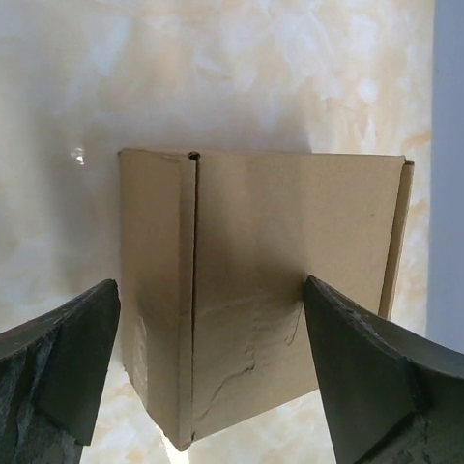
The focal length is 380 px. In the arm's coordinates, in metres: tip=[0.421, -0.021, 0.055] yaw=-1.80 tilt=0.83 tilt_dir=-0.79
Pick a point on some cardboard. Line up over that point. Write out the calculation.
Cardboard: at (226, 232)
Spot straight below the gripper: (211, 286)
Gap right in the picture ~ -0.007 m, ignoring height (the point only appears right of the landing spot because of the viewpoint)
Gap up in the picture ~ 0.026 m
Picture right, in the arm's axes = (cos(yaw), sin(yaw)) = (cos(-1.80), sin(-1.80)) = (-0.227, -0.974)
Picture up, in the arm's axes = (-sin(yaw), cos(yaw)) = (0.974, -0.227)
Move = gap right * picture right + gap up * picture up = -0.007 * (-0.227, -0.974) + 0.026 * (0.974, -0.227) = (0.027, 0.001) m
New position = tip + move = (0.421, -0.021) + (0.027, 0.001) = (0.448, -0.020) m
Length of the move = sqrt(0.027**2 + 0.001**2) = 0.027 m
Lined up to begin with (within 0.02 m)? 0.027 >= 0.02, so no
